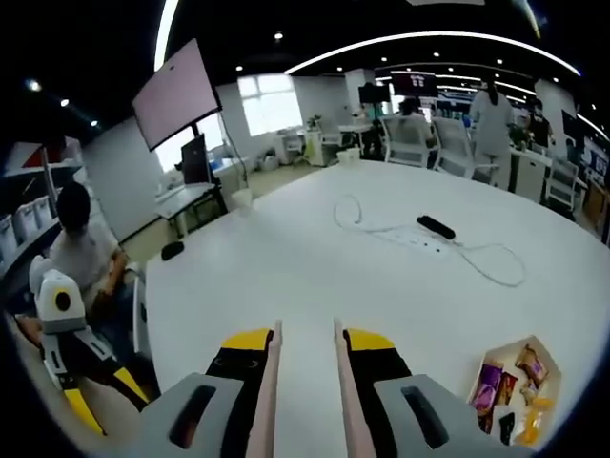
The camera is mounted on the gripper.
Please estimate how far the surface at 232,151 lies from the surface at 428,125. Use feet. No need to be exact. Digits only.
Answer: 13
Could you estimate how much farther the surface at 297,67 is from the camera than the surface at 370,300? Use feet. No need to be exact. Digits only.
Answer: 11
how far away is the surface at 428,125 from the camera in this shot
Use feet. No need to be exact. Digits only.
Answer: 5
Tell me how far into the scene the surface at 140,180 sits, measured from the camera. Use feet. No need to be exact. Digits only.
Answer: 10
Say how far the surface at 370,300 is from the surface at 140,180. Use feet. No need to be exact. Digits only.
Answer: 15
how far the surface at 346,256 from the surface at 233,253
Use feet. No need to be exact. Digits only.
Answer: 1
